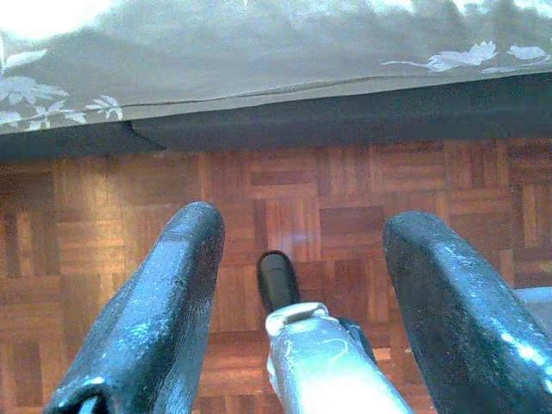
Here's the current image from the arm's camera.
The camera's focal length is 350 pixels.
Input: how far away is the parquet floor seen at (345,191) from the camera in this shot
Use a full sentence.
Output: The parquet floor seen at (345,191) lies at roughly 70.9cm from the camera.
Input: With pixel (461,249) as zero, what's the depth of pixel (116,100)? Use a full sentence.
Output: Along the viewing axis, pixel (116,100) lies beyond pixel (461,249) by 28.7cm.
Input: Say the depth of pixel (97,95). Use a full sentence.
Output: From the viewpoint of this photo, pixel (97,95) is 34.5cm away.
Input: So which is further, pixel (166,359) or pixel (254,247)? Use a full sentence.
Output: Comparing pixel (166,359) with pixel (254,247), the object at greater depth is pixel (254,247).
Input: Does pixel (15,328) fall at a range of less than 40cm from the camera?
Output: no
